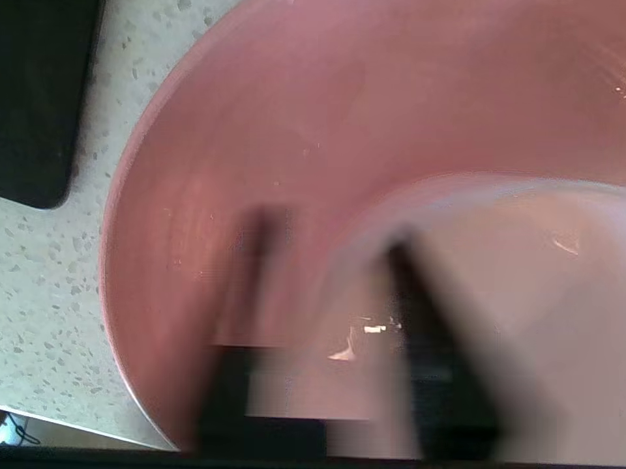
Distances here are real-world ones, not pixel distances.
A straight line from pixel (64,164) to pixel (57,352) would be 7.9 centimeters long.
The estimated distance from pixel (507,273) to pixel (102,93) is 14.4 centimeters.
The nearer to the camera, of pixel (57,352) and pixel (64,164), is pixel (64,164).
Measured from the camera, pixel (144,184) is 11.9 centimeters away.
Between pixel (510,232) and pixel (381,82), the more distant from the lens is pixel (510,232).
